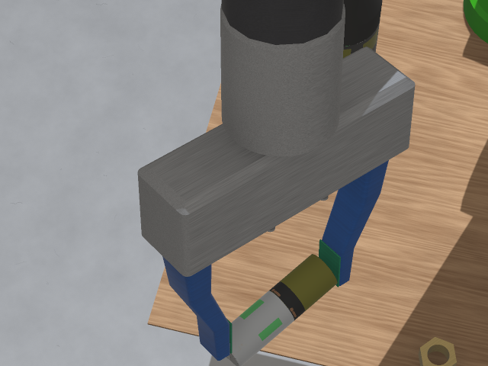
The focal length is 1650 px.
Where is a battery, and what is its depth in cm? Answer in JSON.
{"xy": [280, 308], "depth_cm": 87.1}
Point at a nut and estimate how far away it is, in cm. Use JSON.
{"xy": [437, 347], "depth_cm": 125.5}
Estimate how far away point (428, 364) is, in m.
1.242
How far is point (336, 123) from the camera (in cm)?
77.0
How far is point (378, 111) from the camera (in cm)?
79.8
